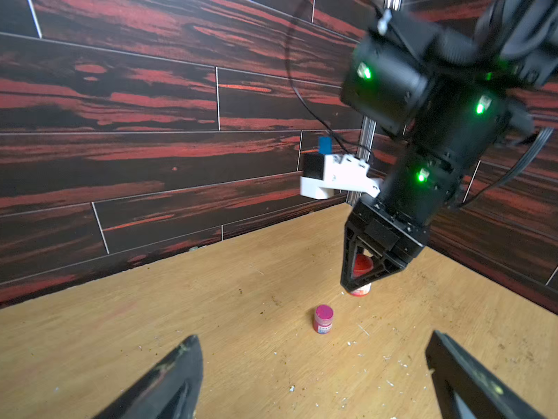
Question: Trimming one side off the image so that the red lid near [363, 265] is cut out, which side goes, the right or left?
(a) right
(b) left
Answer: (a) right

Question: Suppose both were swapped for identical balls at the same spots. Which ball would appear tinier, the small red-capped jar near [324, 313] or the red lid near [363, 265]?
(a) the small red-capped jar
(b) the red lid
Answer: (a) the small red-capped jar

